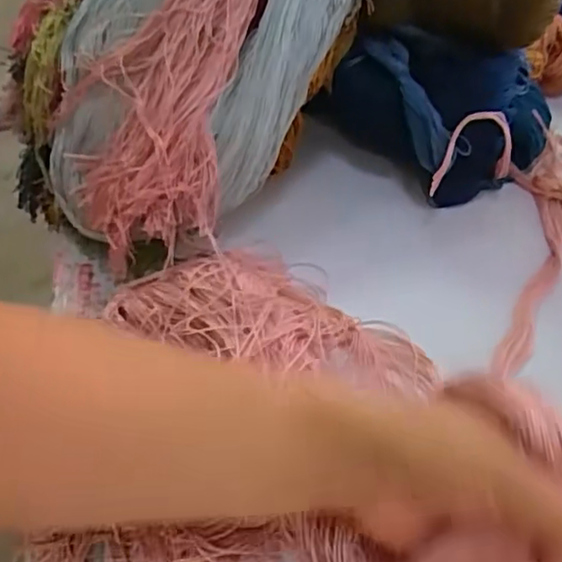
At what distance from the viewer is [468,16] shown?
457mm

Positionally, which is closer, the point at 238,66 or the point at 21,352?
the point at 21,352

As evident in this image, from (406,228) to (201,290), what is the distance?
180 mm

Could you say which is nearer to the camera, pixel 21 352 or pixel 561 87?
pixel 21 352

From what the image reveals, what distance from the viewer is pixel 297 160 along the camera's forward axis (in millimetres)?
532

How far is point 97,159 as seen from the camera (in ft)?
1.40

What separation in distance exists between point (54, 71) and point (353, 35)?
8.69 inches

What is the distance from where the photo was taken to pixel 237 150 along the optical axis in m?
0.44

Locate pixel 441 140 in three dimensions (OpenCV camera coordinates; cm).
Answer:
(11.9, -10.4, 45.7)

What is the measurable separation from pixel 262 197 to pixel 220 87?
0.11 meters

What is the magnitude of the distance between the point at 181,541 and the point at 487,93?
388 millimetres

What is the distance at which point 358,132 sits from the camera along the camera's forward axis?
53.4 cm

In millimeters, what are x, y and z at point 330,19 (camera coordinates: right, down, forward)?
(36, -187, 445)

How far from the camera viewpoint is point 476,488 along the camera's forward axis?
0.830 feet

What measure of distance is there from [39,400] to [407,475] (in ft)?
0.52

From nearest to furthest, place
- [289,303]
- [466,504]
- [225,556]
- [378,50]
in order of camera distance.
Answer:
[466,504], [225,556], [289,303], [378,50]

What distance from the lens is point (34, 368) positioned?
275mm

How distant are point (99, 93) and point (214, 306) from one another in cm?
16.4

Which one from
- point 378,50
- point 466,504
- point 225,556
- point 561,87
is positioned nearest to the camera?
point 466,504

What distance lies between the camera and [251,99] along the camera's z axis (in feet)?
1.42

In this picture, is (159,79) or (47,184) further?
(47,184)

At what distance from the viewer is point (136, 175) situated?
0.41m

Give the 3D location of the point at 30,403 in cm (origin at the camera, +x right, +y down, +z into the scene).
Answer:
(-10.5, 5.1, 27.4)
